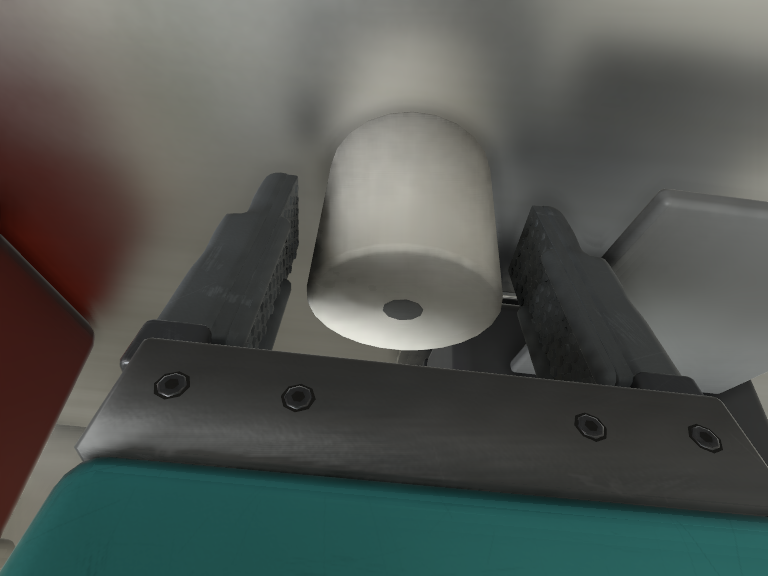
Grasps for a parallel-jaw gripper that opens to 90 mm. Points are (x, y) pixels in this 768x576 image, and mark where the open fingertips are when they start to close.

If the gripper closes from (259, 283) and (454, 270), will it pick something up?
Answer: No

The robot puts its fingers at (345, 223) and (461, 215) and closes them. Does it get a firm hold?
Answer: No

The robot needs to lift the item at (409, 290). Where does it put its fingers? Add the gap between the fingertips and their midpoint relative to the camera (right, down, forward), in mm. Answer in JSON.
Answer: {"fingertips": [[289, 228], [527, 239]], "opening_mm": 82, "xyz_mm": [8, -19, 148]}

